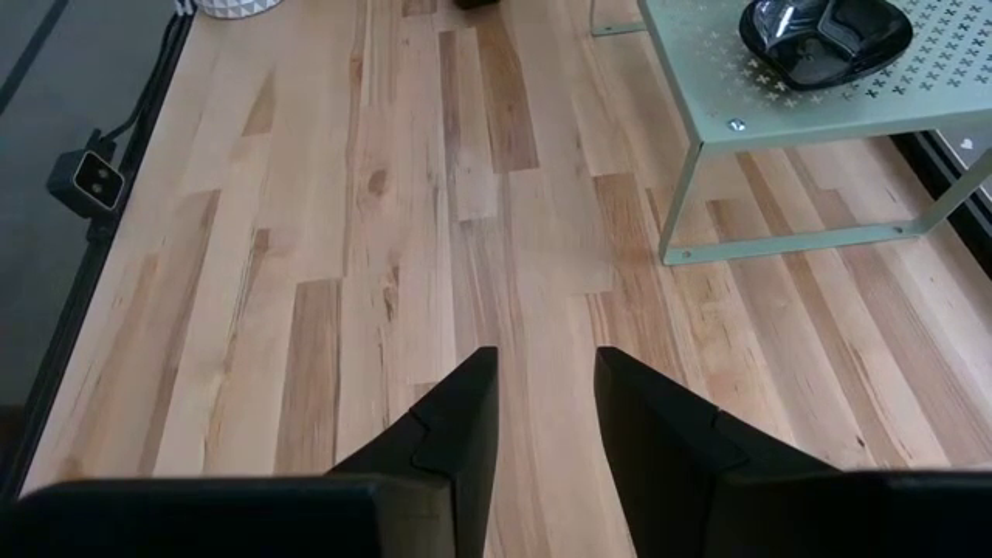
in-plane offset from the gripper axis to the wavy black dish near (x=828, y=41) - Right by 17.5 centimetres; up by 8.3 centimetres.
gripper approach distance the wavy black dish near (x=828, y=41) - 22.3 centimetres.
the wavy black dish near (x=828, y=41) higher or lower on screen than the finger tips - Higher.
